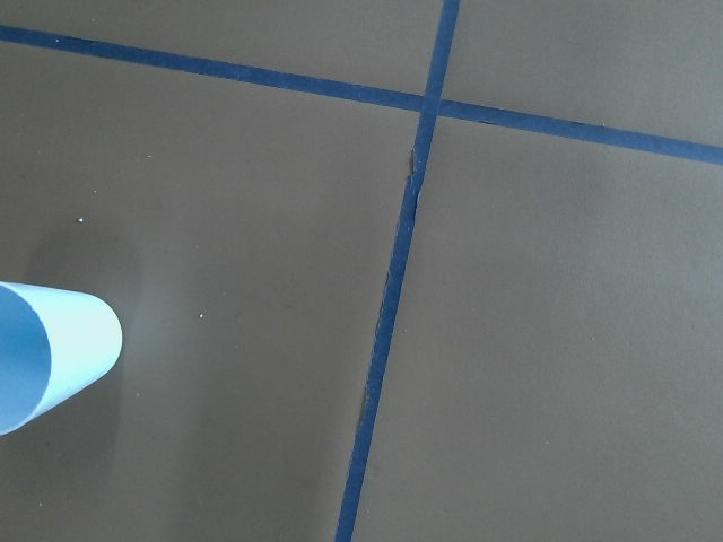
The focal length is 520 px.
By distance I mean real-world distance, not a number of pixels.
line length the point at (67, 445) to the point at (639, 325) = 37 centimeters
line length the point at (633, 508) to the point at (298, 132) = 31 centimeters
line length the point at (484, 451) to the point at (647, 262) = 15 centimeters
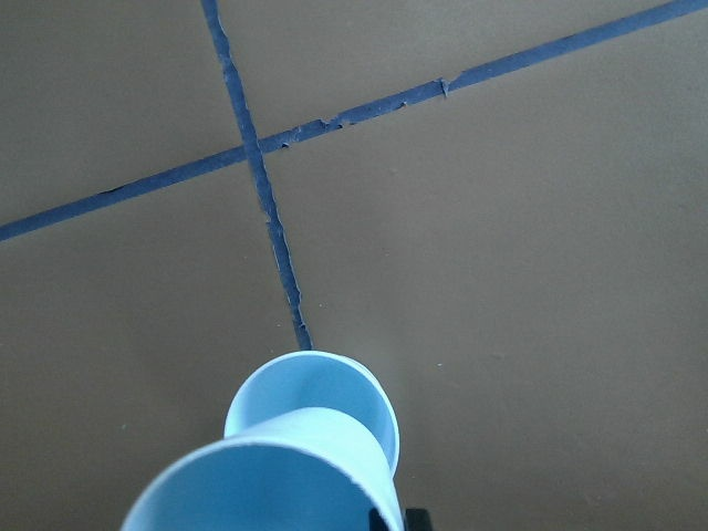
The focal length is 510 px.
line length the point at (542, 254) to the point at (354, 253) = 11 centimeters
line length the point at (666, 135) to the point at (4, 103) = 42 centimeters
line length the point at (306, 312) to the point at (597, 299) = 17 centimeters
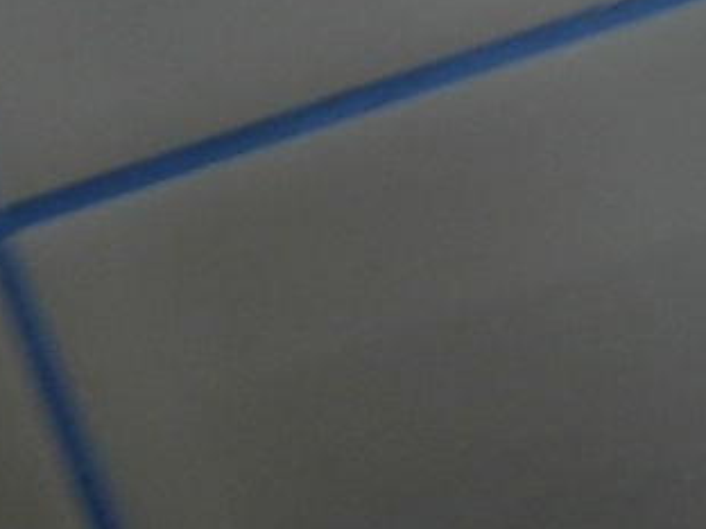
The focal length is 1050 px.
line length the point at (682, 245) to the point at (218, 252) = 16 centimeters
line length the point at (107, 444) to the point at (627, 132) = 21 centimeters
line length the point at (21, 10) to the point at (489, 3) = 16 centimeters
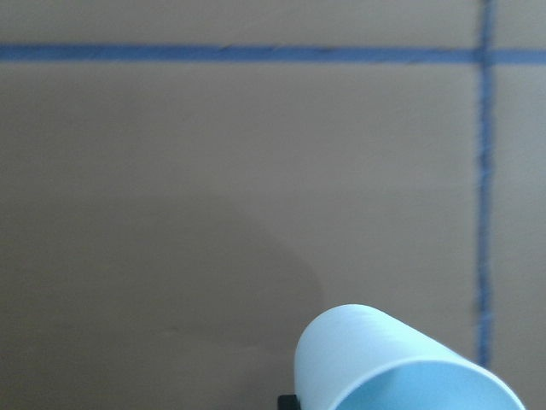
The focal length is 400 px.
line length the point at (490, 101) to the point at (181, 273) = 21 centimeters
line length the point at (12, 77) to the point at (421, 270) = 26 centimeters
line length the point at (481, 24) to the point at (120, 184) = 24 centimeters
